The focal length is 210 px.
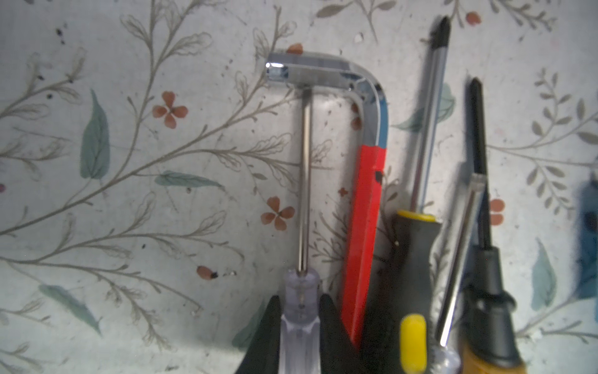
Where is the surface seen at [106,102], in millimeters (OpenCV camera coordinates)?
(-83, -34, 90)

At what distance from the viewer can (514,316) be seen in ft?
0.32

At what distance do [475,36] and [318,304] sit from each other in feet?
0.41

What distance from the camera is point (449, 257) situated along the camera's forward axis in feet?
0.32

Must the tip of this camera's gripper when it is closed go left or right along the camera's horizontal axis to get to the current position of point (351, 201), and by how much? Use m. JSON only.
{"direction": "right", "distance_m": 0.024}

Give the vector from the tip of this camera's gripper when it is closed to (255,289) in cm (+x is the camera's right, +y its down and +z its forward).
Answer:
(-1.9, -0.7, 0.3)

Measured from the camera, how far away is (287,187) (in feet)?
0.31

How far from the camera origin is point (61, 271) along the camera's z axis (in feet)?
0.32

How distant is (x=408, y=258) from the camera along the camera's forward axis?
82mm

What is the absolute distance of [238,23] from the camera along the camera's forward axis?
0.09 meters

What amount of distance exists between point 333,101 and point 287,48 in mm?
28

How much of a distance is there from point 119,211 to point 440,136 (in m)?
0.15

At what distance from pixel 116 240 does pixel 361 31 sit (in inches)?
5.43

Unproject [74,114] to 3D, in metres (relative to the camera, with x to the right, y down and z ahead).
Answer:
(-0.097, -0.029, 0.091)

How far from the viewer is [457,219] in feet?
0.31

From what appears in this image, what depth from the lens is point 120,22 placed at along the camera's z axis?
0.286ft

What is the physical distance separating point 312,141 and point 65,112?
0.353ft

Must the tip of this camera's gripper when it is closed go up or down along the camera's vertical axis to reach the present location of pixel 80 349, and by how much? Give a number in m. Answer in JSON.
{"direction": "down", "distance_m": 0.021}

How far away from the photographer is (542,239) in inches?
3.75

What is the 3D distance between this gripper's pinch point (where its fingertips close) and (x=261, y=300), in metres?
0.02

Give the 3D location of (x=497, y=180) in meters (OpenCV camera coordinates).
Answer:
(0.088, -0.003, 0.093)

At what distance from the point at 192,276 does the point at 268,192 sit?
0.168 ft
